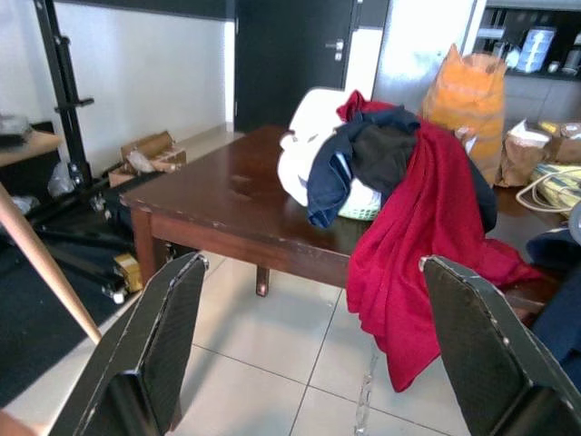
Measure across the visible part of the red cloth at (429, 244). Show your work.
Actual size ≈ 21.2 cm
Edge pixels: (346, 295), (478, 215)
Apparent size = √((478 - 346)² + (295 - 215)²) = 154 px
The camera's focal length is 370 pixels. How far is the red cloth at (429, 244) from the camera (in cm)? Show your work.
Depth = focal length · actual size / apparent size = 370 · 21.2 / 154 = 50.9 cm
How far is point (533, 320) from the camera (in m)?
0.484
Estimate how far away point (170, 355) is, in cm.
7.9
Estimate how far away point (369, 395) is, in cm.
113.2
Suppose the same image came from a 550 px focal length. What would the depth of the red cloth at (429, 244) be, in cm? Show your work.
Depth = focal length · actual size / apparent size = 550 · 21.2 / 154 = 75.7 cm
